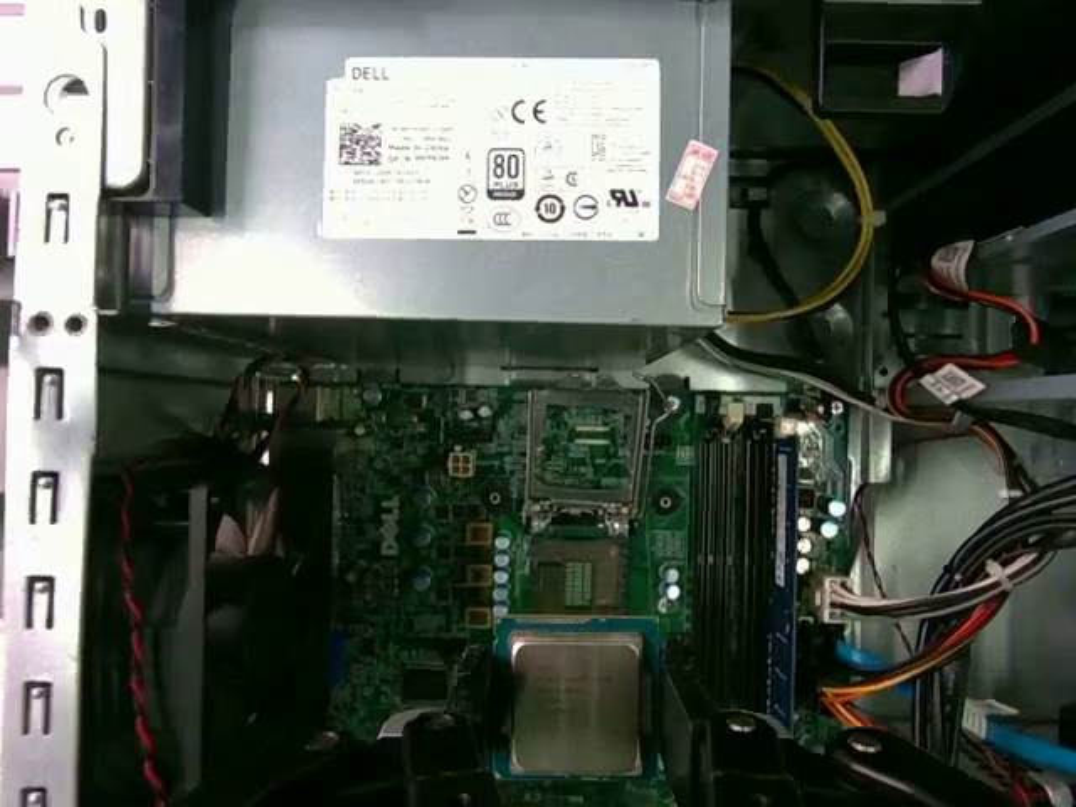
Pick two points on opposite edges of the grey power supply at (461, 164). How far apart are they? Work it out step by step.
Real size ≈ 11.6 cm
Opposite edges: (227, 160), (726, 169)
Apparent size = √((726 − 227)² + (169 − 160)²) = 499 px
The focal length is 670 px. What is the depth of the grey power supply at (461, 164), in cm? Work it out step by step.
Distance from the camera = focal length × real size / apparent size = 670 × 11.6 / 499 = 15.6 cm
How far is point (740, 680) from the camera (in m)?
0.29
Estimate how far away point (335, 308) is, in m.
0.15
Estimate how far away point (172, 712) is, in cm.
15.3
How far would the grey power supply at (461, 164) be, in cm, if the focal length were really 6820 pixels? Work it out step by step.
Distance from the camera = focal length × real size / apparent size = 6820 × 11.6 / 499 = 158.5 cm
